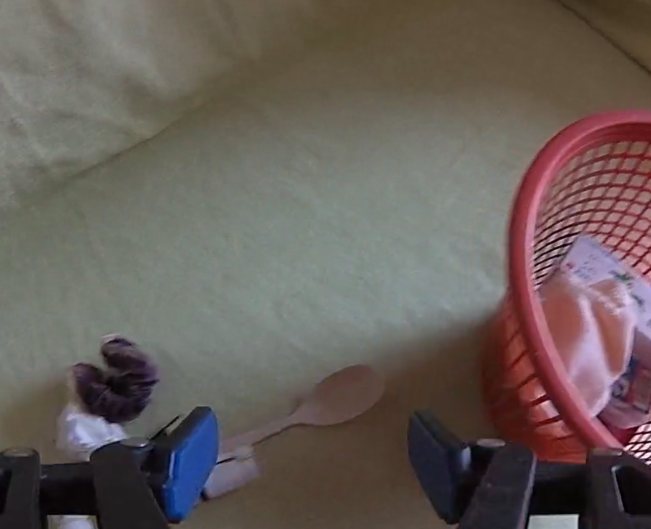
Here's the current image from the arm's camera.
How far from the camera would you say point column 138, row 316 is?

I'd estimate 38.5 cm.

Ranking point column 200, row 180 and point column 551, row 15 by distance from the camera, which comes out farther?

Point column 551, row 15, by depth.

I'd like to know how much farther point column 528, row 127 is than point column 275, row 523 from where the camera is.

I'd say 14.3 cm.

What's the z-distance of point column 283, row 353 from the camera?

I'd say 37.0 cm.

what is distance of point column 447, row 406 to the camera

That's 35.2 cm.

